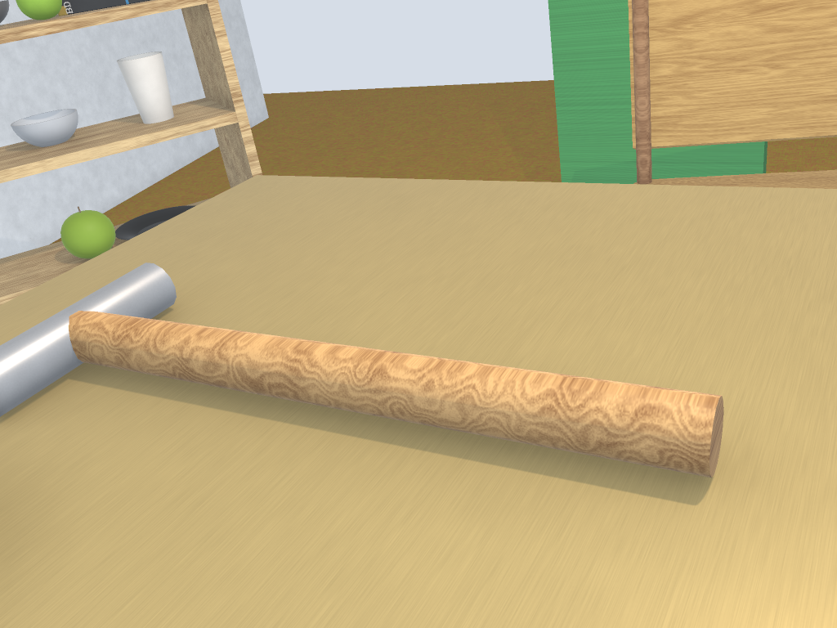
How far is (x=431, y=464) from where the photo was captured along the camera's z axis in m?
0.27

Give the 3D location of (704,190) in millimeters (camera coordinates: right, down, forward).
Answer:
(167, -72, 451)

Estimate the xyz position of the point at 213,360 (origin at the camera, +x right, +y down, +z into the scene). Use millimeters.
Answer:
(-84, 19, 316)

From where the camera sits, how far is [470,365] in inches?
10.62

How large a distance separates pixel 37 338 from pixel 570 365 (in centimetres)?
23.8

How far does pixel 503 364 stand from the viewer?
31.5 centimetres

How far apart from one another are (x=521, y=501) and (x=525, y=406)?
3.0 cm

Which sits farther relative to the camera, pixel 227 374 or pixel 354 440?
pixel 227 374

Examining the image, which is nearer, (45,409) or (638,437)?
(638,437)

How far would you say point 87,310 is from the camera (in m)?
0.37

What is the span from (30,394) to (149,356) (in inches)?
2.41

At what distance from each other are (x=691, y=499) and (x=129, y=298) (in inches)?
11.13

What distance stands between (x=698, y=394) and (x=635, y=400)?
19mm

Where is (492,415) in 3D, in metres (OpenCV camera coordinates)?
(0.025, 0.034, 0.257)

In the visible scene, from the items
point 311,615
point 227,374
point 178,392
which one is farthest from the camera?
point 178,392

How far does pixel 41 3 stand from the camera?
1112 millimetres

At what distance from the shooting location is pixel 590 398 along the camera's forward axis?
24.3 cm

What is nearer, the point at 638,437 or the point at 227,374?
the point at 638,437

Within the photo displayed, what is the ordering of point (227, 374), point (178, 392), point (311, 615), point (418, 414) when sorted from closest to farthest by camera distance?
1. point (311, 615)
2. point (418, 414)
3. point (227, 374)
4. point (178, 392)

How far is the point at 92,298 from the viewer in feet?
1.24

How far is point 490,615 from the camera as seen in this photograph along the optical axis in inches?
8.05

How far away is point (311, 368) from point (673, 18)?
1267 millimetres

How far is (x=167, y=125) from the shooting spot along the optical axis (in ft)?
4.04
